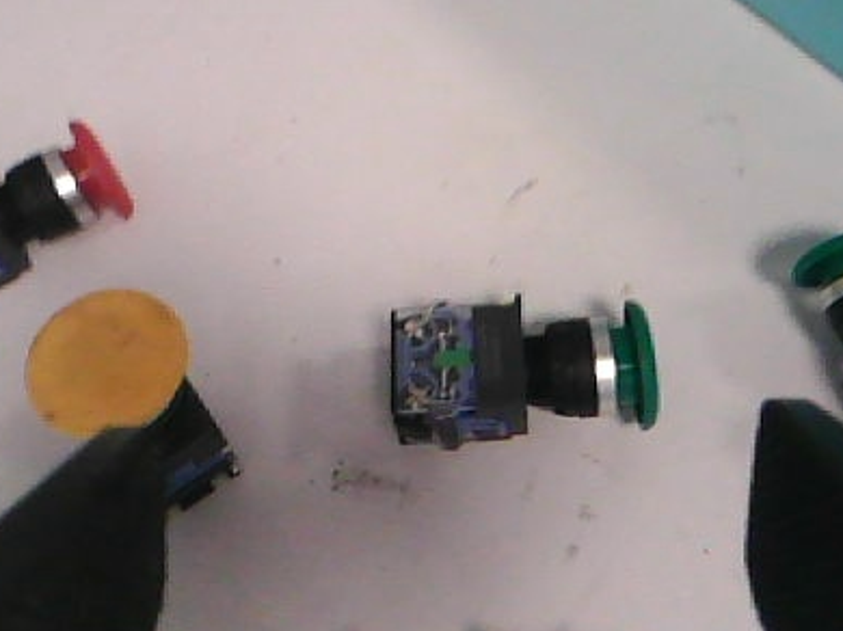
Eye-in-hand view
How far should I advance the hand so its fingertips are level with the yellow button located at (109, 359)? Looks like 11.1 cm.
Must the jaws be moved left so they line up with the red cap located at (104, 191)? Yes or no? Yes.
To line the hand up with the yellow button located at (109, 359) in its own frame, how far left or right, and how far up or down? Move the gripper 8.2 cm left and 5.3 cm down.
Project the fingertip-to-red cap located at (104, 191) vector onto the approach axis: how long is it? Roughly 19.4 cm.
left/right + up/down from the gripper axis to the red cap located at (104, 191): The in-plane displacement from the gripper axis to the red cap located at (104, 191) amounts to 10.9 cm left and 4.7 cm down.
